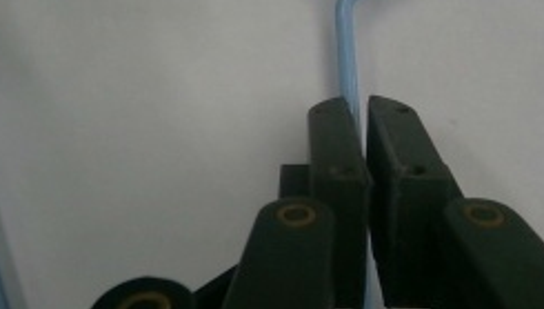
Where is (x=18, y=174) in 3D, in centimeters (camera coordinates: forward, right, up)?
(11.9, -5.9, -0.4)

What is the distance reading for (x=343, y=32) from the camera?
4.78 inches

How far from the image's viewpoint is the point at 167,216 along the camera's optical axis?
0.116 metres

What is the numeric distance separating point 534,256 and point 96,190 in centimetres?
9.5

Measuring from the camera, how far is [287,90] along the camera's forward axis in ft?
0.397

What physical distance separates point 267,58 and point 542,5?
7.7cm

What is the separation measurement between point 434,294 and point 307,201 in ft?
0.079

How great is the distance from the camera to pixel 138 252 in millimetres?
114

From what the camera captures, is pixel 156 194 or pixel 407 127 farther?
pixel 156 194

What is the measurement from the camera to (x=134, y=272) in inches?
4.46

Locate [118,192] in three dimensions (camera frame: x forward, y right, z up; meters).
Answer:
(0.117, -0.036, -0.009)

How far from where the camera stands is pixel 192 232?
0.115 m

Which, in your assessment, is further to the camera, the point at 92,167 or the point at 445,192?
the point at 92,167

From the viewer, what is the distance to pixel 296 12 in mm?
126

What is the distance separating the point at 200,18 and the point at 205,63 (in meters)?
0.013

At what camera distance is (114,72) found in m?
0.124

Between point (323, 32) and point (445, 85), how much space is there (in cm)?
3.4

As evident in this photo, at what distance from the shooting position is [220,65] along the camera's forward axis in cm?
12.3

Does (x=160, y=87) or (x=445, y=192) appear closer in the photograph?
(x=445, y=192)

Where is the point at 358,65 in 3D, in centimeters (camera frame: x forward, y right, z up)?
(12.2, 2.2, 2.3)
